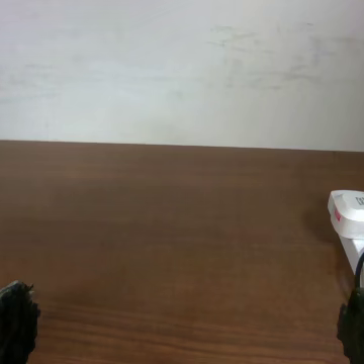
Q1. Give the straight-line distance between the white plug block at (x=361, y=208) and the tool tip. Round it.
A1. Roughly 0.30 m

